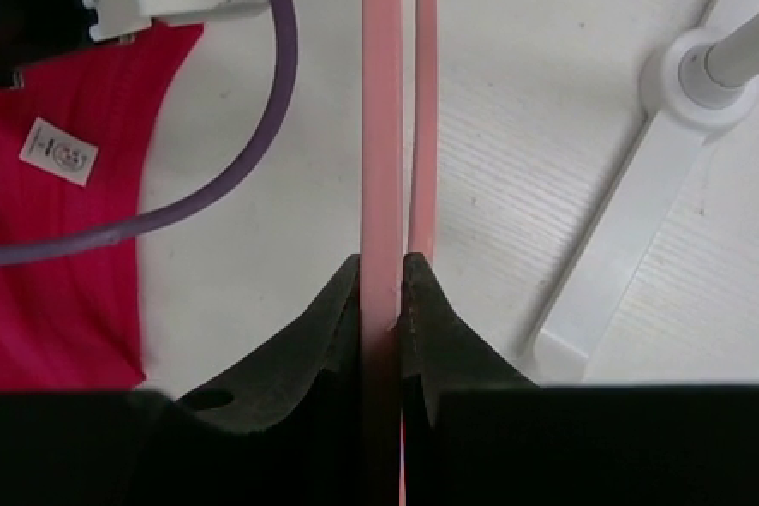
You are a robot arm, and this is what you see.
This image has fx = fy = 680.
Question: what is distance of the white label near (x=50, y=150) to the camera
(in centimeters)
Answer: About 34.4 cm.

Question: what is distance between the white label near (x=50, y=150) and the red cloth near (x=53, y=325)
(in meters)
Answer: roughly 0.088 m

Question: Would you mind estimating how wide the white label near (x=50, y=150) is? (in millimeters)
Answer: Somewhere near 21 mm.

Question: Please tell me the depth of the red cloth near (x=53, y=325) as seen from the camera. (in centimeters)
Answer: Depth: 32.7 cm.

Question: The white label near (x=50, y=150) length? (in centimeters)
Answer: Roughly 3.4 cm at its longest.

